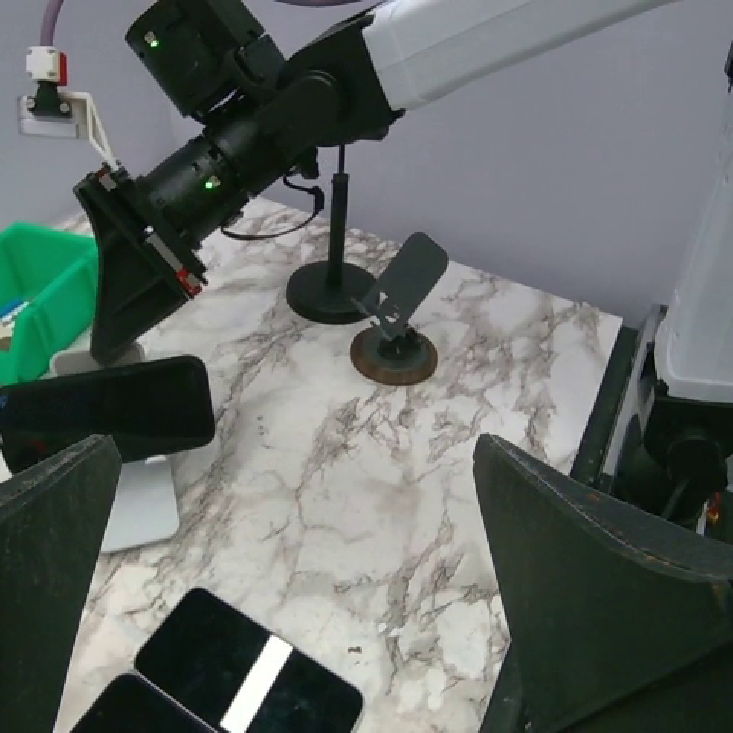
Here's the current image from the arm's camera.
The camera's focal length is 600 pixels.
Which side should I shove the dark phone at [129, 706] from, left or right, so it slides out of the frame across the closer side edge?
right
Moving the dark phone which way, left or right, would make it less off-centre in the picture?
right
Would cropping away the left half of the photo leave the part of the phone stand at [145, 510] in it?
no
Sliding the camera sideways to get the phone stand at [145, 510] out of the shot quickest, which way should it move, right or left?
right
